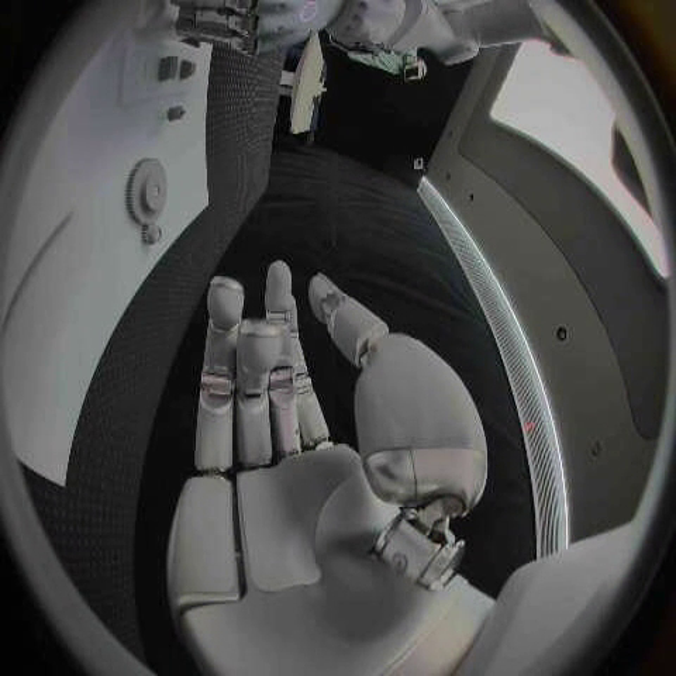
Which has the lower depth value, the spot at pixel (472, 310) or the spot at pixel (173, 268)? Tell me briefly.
It looks like the spot at pixel (173, 268) is nearer.
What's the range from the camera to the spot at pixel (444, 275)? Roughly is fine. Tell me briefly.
Maybe 5 ft.
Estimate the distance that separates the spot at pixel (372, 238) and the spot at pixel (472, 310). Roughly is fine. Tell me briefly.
They're about 3 ft apart.
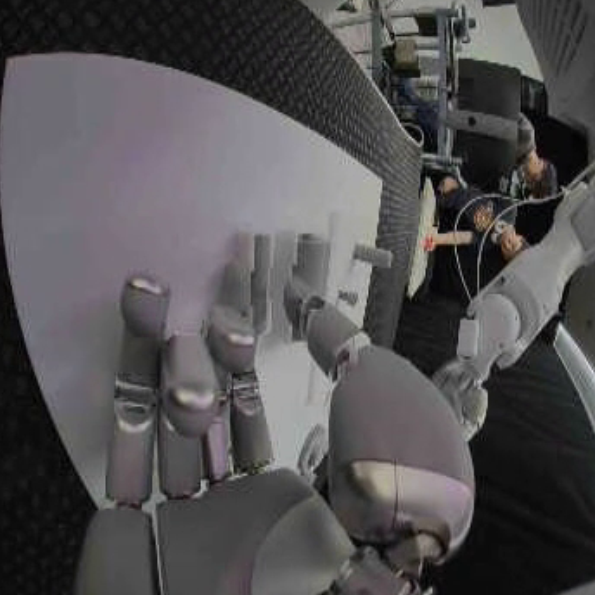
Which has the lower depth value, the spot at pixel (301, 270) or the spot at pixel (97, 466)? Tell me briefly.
It looks like the spot at pixel (97, 466) is nearer.
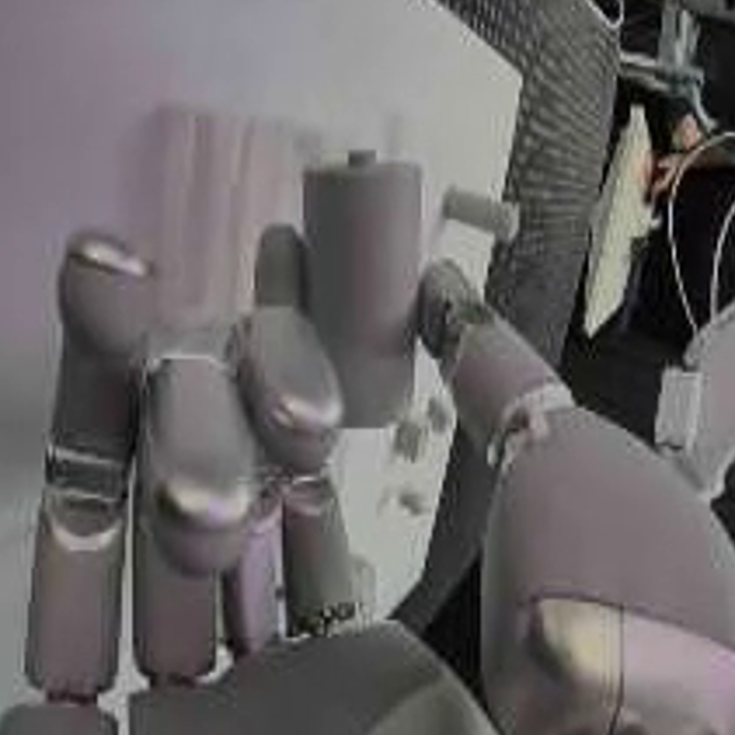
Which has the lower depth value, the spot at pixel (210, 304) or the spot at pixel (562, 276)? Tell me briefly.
It looks like the spot at pixel (210, 304) is nearer.
